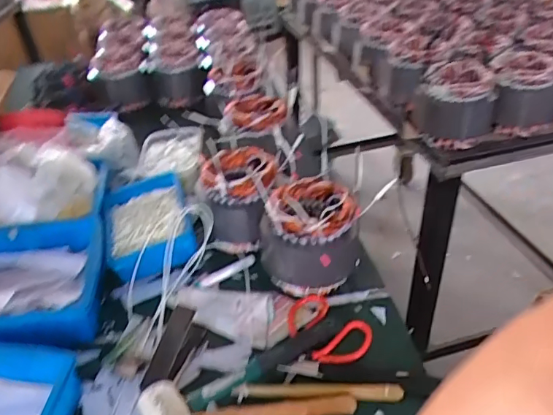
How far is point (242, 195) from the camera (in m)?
0.77
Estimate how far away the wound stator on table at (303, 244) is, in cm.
75.9
